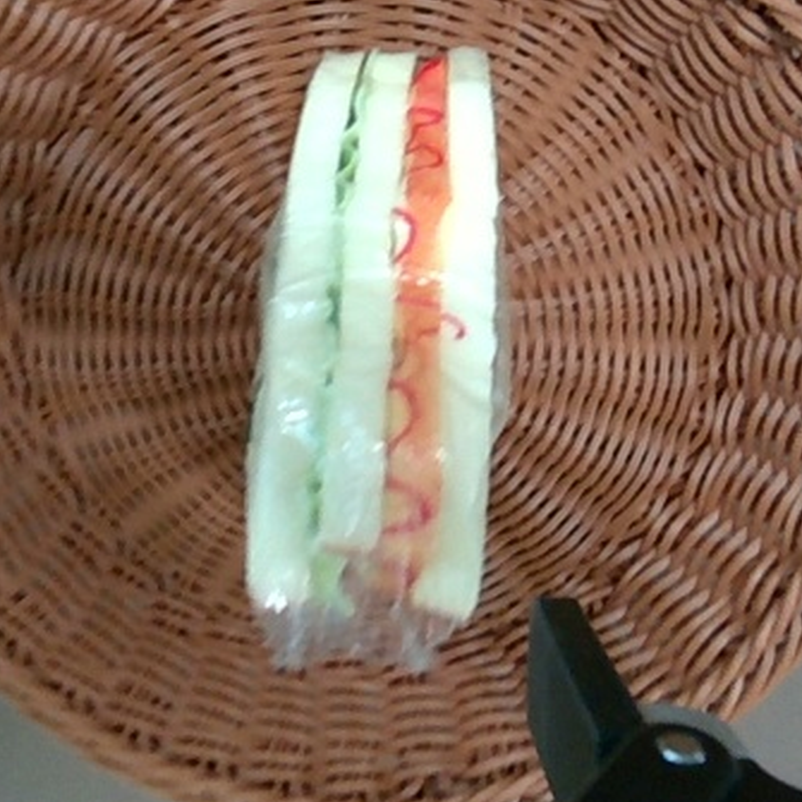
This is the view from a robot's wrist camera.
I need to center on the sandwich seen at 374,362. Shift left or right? right
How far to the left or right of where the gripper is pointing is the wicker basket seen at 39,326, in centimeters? 7.9 left
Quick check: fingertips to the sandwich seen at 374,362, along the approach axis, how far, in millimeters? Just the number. 35
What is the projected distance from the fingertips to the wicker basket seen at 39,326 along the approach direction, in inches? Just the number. 5.3
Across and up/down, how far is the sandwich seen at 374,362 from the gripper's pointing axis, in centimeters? 2.1 right, 3.7 up
